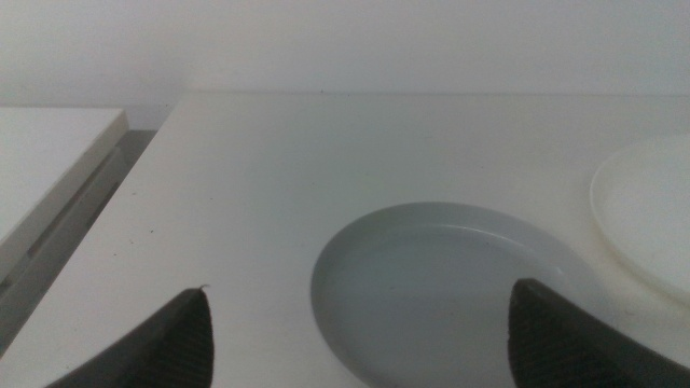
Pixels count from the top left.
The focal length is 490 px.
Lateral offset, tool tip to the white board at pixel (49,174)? Left 27.1 cm.
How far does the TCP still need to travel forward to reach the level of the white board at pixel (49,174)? 32.3 cm.
